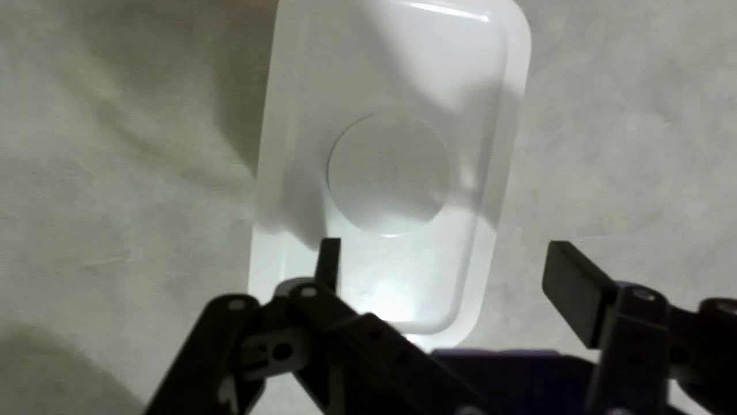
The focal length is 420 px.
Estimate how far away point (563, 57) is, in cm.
34.5
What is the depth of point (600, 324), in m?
0.129
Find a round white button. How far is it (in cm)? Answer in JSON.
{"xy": [388, 173], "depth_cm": 17.8}
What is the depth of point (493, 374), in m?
0.090
